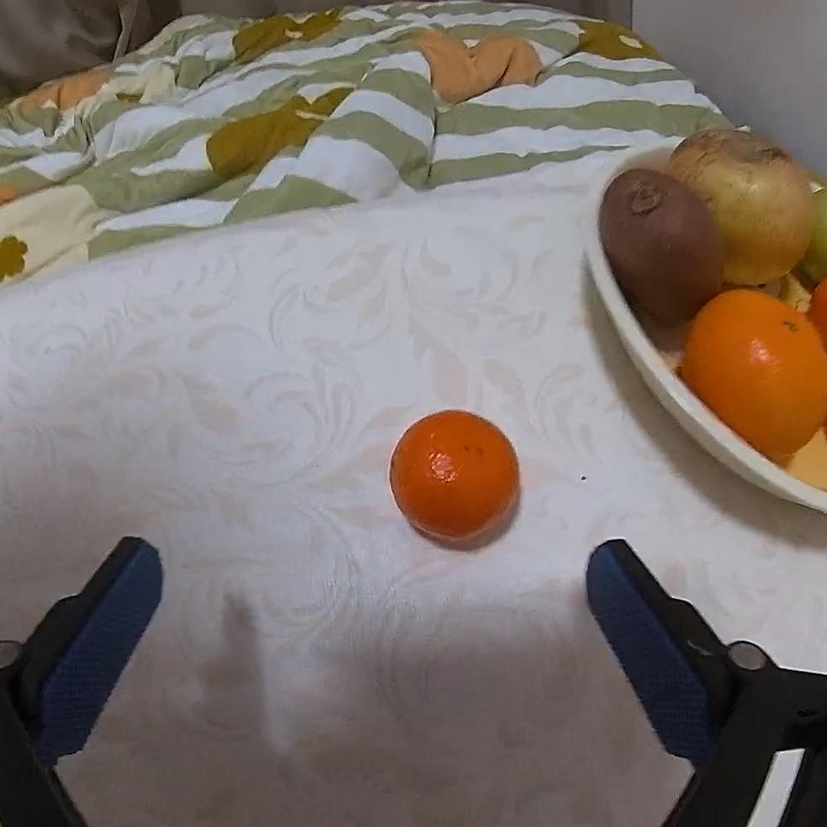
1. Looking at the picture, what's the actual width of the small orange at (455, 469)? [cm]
3.6 centimetres
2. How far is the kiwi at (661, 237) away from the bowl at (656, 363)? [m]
0.041 metres
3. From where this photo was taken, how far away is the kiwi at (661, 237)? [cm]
14.0 centimetres
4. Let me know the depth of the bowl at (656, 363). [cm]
13.9 centimetres
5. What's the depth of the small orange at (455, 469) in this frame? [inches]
5.3 inches
